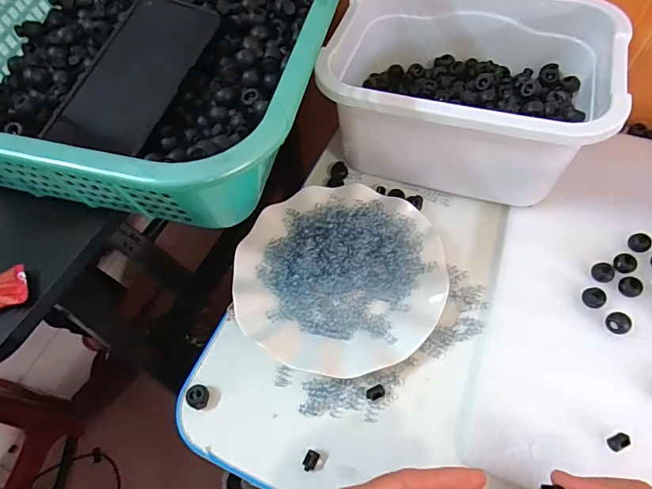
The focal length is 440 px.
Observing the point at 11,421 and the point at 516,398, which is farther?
the point at 11,421

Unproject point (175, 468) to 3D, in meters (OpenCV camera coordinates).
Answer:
(-0.314, 0.466, 0.928)

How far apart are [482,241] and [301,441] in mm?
244

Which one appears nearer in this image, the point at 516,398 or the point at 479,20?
the point at 516,398

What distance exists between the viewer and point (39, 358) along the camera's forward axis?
1067mm

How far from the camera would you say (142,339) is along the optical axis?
103.6cm

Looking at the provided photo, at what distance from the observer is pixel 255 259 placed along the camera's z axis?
406mm

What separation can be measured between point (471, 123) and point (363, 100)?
0.287ft

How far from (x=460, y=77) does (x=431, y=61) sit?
0.159 ft

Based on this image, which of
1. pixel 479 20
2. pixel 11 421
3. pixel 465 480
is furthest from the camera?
pixel 11 421

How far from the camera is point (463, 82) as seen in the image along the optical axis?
46.5 cm

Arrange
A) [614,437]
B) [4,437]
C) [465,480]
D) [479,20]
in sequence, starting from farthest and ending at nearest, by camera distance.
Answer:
[4,437] → [479,20] → [614,437] → [465,480]

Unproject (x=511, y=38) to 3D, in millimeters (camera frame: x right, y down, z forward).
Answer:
(191, -212, 458)

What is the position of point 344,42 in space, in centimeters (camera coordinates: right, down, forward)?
(1.8, -19.1, 42.0)

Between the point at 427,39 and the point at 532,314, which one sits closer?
the point at 532,314

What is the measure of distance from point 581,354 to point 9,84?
516mm

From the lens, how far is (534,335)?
0.375 m

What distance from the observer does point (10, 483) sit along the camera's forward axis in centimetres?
79.8

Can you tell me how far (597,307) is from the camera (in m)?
0.377

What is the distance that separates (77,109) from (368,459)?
0.343 metres

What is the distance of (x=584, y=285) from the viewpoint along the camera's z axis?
388mm

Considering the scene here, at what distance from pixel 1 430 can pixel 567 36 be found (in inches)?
53.11

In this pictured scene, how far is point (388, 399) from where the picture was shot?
1.164 feet
